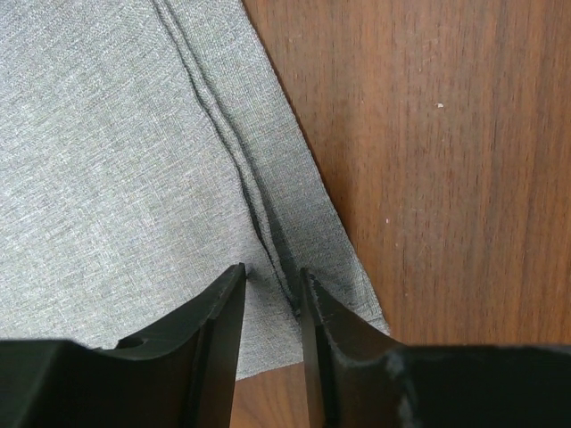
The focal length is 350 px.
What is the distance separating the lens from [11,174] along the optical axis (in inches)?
6.68

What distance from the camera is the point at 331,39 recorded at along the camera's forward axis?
0.432 ft

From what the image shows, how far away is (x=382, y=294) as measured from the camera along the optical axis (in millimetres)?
155

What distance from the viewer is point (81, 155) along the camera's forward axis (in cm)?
16.0

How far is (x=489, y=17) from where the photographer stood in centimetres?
12.1

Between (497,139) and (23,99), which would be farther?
(23,99)

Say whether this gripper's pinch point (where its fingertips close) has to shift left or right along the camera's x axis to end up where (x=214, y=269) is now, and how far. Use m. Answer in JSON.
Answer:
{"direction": "left", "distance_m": 0.028}

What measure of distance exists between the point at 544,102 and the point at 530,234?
0.050 metres

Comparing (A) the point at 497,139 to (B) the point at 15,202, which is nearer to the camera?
(A) the point at 497,139

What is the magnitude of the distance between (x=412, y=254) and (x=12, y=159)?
194 mm

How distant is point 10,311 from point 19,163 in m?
0.088

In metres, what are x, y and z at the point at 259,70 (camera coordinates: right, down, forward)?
(-0.013, -0.058, 0.137)

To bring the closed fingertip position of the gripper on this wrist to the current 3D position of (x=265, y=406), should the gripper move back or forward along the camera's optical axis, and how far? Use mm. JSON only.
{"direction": "forward", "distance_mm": 34}

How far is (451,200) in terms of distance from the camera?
0.456 ft

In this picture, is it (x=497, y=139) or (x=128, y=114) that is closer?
(x=497, y=139)

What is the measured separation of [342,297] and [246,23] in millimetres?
119

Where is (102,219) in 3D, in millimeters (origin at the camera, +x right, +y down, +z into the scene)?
(-91, 1, 167)

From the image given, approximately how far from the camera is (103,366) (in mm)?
39

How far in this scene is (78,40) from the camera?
0.146m

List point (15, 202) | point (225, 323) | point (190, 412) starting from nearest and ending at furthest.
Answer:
point (190, 412)
point (225, 323)
point (15, 202)

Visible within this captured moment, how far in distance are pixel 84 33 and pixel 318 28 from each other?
99 millimetres

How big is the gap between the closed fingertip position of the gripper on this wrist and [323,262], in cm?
2.3

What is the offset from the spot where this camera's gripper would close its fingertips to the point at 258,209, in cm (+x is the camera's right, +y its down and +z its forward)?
(-0.6, -2.7, 0.4)

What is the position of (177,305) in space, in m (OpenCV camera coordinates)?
(-0.057, 0.044, 0.172)

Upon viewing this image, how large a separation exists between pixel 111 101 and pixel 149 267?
78 millimetres

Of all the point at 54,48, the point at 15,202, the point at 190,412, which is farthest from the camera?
the point at 15,202

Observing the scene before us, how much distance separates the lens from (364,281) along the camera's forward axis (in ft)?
0.499
